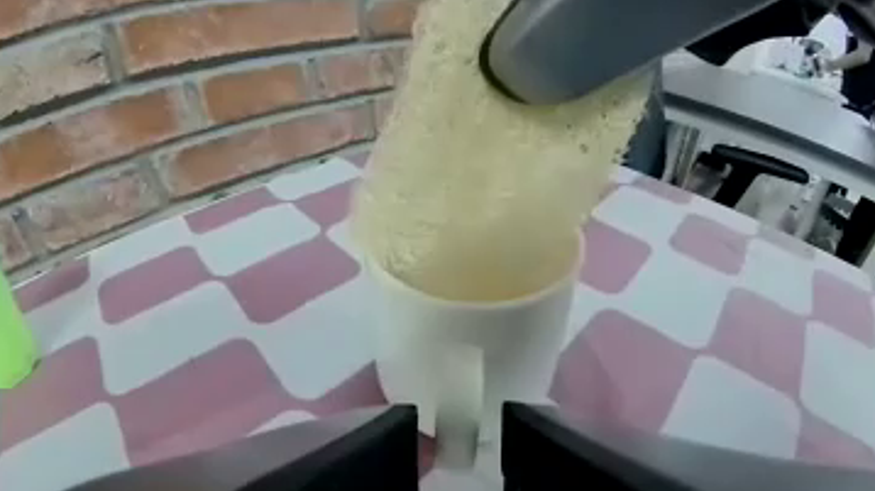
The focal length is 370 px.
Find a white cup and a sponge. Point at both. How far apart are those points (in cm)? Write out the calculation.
White cup: pixel (514, 348), depth ≈ 12.2 cm
Sponge: pixel (480, 186), depth ≈ 10.5 cm
Difference in the image plane ≈ 5.4 cm
Depth difference = 12.2 − 10.5 = 1.7 cm
Total distance = √(difference in the image plane² + depth difference²) = √(5.4² + 1.7²) = 5.7 cm
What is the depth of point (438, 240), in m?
0.11
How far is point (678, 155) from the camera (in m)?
2.04
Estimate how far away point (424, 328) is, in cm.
12.6
